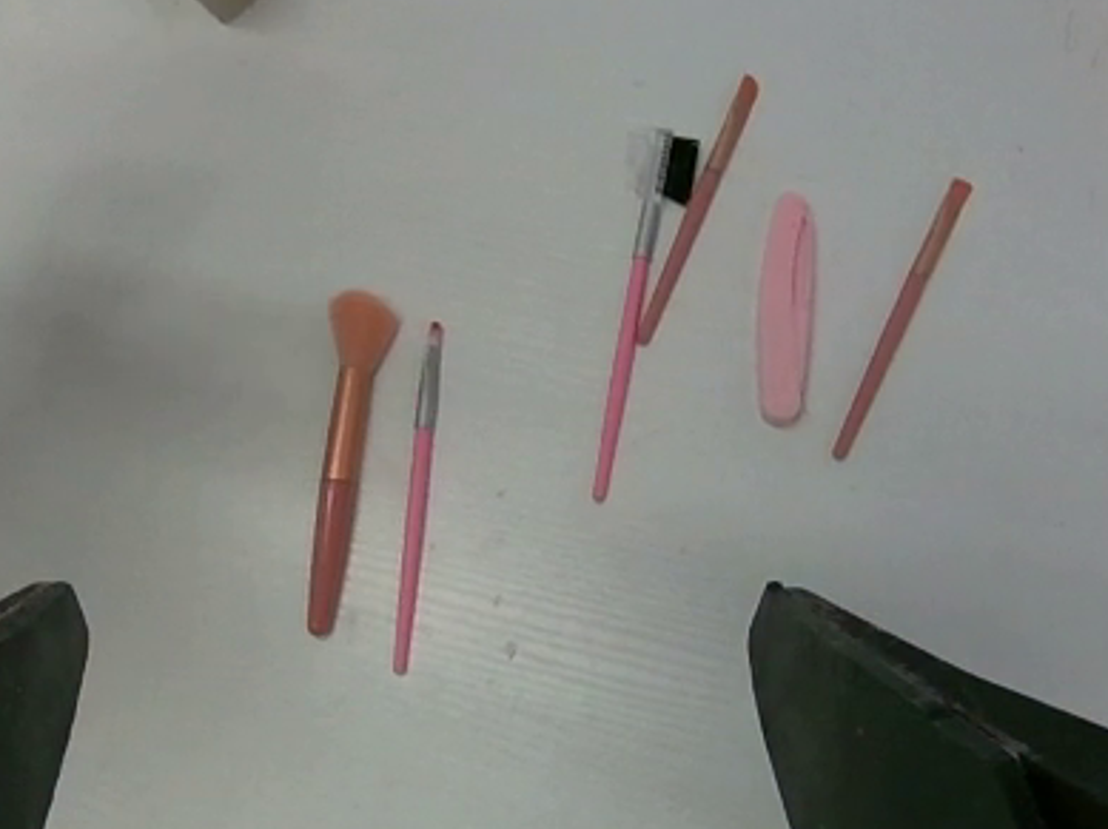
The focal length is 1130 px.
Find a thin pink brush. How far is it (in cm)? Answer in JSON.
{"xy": [434, 340], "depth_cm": 38.4}
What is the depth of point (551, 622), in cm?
35.0
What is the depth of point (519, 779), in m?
0.337
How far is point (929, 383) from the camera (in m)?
0.348
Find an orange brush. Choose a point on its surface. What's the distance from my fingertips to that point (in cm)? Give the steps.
Where the fingertips would meet: pixel (409, 609), depth ≈ 14.9 cm
Orange brush: pixel (366, 329), depth ≈ 38.4 cm
Ahead = object depth - fingertip depth = 38.4 - 14.9 = 23.5 cm
Right of the fingertips ≈ -1.5 cm
Down from the fingertips ≈ -6.3 cm
Total distance = sqrt(ahead^2 + right^2 + down^2) = sqrt(23.5^2 + (-1.5)^2 + (-6.3)^2) = 24.4 cm
